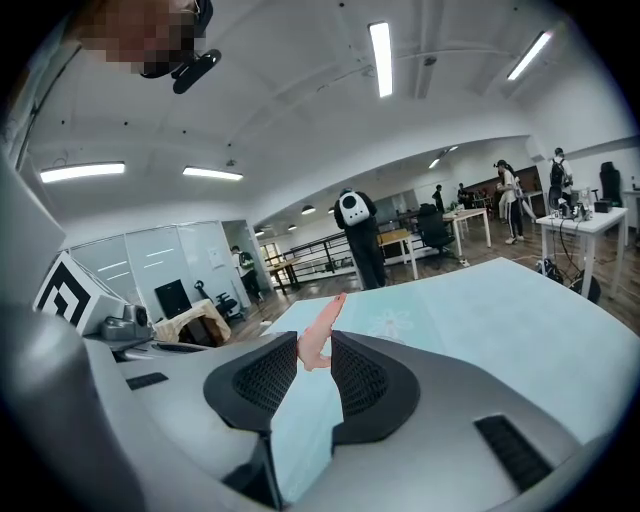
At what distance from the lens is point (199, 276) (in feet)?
8.25

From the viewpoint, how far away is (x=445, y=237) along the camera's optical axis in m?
2.12

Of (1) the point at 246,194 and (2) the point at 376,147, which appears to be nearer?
(2) the point at 376,147

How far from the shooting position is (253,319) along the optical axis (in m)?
2.58

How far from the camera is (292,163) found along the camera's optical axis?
124.25 inches

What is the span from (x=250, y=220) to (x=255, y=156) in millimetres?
1690

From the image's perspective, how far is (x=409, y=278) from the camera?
2115 millimetres

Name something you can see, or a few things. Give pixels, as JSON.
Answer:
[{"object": "shrimp", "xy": [320, 334]}]

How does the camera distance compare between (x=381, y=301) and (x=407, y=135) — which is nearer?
(x=381, y=301)

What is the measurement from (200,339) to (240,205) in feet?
11.03

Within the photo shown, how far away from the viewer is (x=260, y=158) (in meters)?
3.19

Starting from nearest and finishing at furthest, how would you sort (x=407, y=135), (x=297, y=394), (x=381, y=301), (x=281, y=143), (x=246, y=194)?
(x=297, y=394) < (x=381, y=301) < (x=407, y=135) < (x=281, y=143) < (x=246, y=194)

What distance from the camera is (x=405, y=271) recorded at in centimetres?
240.6

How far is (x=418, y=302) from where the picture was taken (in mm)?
489

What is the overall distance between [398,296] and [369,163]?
9.839ft

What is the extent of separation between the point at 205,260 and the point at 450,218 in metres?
4.70

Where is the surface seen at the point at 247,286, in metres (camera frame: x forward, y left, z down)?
(3.436, 1.716, 0.744)

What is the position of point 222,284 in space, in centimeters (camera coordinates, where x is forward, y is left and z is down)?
(291.1, 205.9, 61.6)
